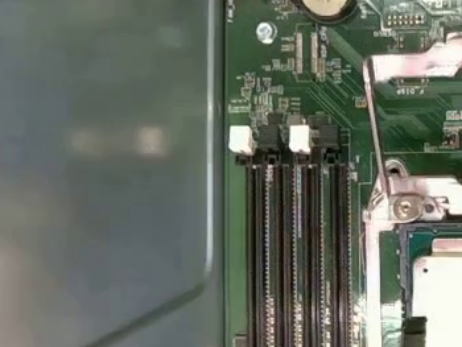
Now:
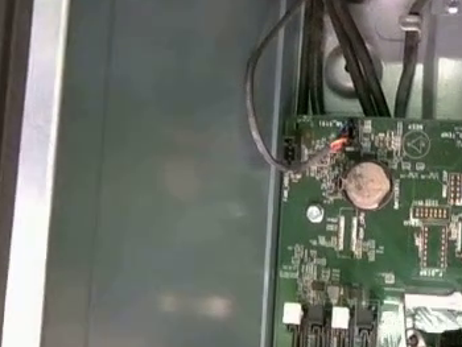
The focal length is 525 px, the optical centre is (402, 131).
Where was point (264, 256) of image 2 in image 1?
[206, 80]
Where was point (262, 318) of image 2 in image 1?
[207, 159]
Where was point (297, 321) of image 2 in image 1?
[248, 149]
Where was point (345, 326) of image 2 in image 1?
[307, 149]
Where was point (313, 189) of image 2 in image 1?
[263, 4]
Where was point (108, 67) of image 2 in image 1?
out of view
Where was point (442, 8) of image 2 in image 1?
out of view
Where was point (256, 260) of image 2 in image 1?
[194, 77]
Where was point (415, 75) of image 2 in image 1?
out of view
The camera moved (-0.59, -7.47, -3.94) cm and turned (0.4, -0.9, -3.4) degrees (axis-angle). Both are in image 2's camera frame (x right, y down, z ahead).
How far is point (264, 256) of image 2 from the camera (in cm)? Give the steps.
Same point in image 1: (206, 80)
Lens distortion: small
Without the rotation = (206, 80) rotated by (-0.4, 0.9, 3.4) degrees = (219, 73)
Disparity in y = 73 - 256 = -183 px
Pixels from centre = 73 - 131 = -58 px
Depth = (focal length · move down - pixels from centre · move ahead) / disparity = (525 · (-7.47) - (-58) · (-3.94)) / (-183) = (-3921.75 - 228.52) / (-183) = -4150.27 / (-183) = 22.7 cm
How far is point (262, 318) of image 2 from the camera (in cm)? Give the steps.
Same point in image 1: (207, 159)
Lens distortion: small
Without the rotation = (207, 159) rotated by (-0.4, 0.9, 3.4) degrees = (215, 151)
Disparity in y = 151 - 318 = -167 px
Pixels from centre = 151 - 131 = 20 px
Depth = (focal length · move down - pixels from centre · move ahead) / disparity = (525 · (-7.47) - 20 · (-3.94)) / (-167) = (-3921.75 - (-78.8)) / (-167) = -3842.95 / (-167) = 23.0 cm
